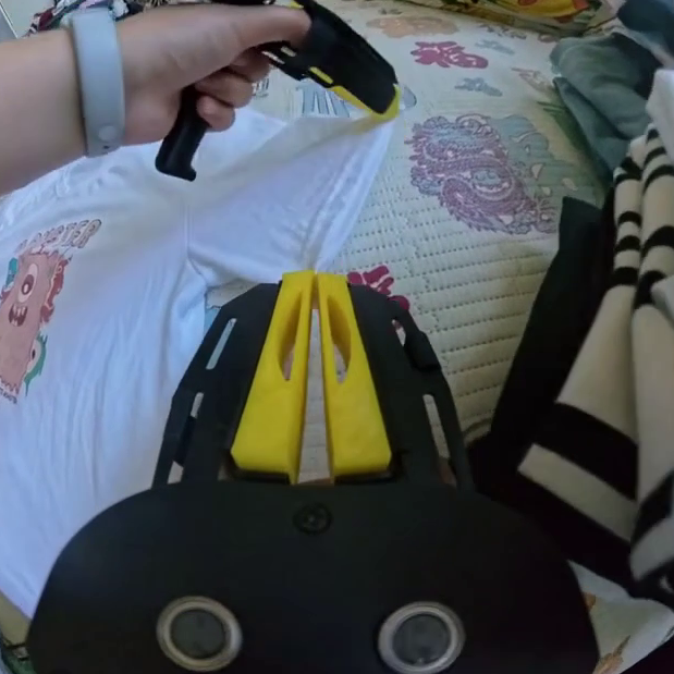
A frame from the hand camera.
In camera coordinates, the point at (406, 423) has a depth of 7.1 centimeters.
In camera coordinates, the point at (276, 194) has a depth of 25.6 centimeters.
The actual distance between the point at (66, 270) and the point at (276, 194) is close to 25.4 centimeters.
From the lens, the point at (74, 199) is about 29.8 centimeters away.
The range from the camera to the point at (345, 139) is 27.3 centimeters.
